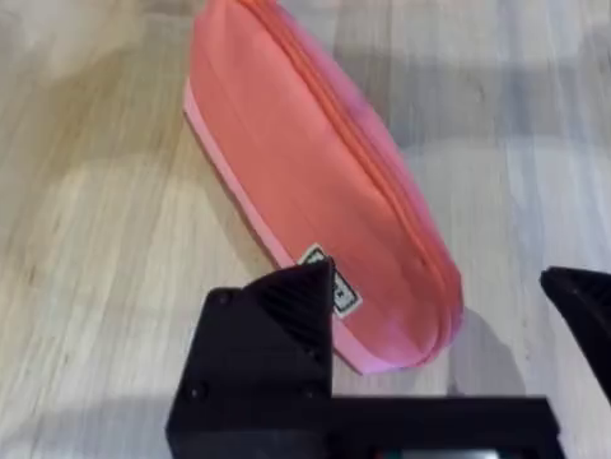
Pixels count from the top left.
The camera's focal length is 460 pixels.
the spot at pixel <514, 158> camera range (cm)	33.1
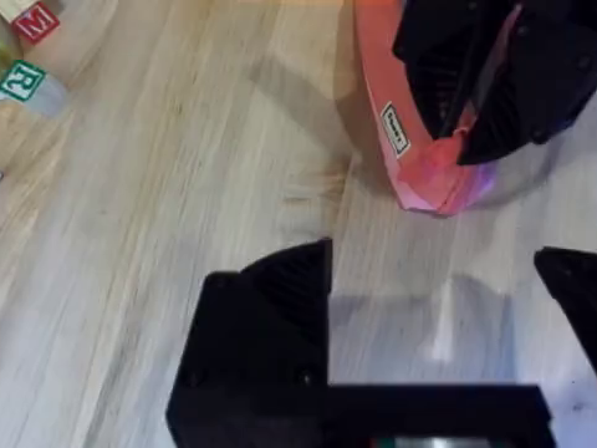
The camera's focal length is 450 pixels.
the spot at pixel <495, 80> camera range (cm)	21.7
